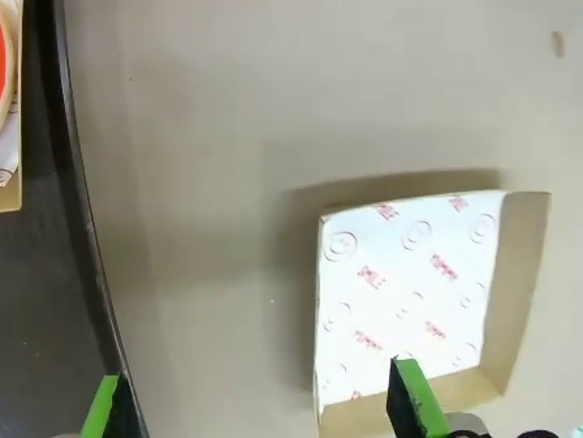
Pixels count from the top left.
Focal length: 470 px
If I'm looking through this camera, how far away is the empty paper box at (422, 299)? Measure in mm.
264 mm
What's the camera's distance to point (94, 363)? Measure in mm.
229 mm
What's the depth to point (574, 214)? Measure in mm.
283 mm
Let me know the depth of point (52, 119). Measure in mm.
182 mm
